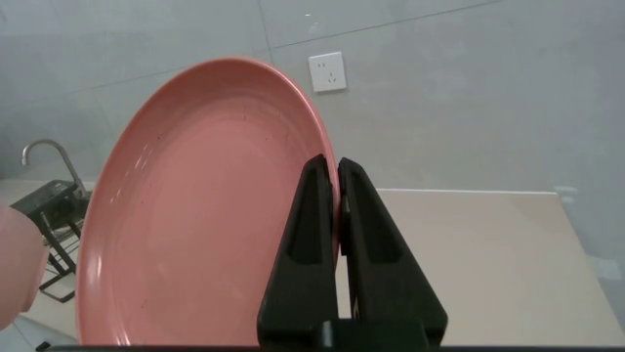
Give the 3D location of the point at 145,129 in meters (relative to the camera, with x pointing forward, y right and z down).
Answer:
(0.178, -0.093, -0.027)

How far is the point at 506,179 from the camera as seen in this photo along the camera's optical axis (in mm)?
672

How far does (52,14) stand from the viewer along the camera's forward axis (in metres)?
0.90

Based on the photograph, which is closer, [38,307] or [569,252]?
[569,252]

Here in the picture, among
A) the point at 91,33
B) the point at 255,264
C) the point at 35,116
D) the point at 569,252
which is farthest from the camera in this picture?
the point at 35,116

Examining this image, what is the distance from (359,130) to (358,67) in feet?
0.47

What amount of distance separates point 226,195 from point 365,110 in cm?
59.4

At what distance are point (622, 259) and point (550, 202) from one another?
24.9 cm

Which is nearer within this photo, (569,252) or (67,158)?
(569,252)

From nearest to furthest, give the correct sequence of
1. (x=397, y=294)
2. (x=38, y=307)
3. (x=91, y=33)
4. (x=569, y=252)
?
(x=397, y=294)
(x=569, y=252)
(x=38, y=307)
(x=91, y=33)

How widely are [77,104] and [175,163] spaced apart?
1.18 metres

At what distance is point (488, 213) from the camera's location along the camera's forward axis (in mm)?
599

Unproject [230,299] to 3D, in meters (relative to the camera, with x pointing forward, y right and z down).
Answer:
(0.144, -0.036, 0.056)

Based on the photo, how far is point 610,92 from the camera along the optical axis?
528mm

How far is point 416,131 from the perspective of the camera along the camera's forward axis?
0.69 metres

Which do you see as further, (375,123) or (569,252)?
(375,123)

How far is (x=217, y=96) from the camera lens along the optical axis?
165mm

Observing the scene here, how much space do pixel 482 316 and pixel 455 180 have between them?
37.3 centimetres

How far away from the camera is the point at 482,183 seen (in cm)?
69.5

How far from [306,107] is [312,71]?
2.031ft

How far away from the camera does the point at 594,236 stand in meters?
0.66

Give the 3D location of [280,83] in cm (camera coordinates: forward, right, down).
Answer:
(13.3, -1.3, -3.9)

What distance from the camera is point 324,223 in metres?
0.09
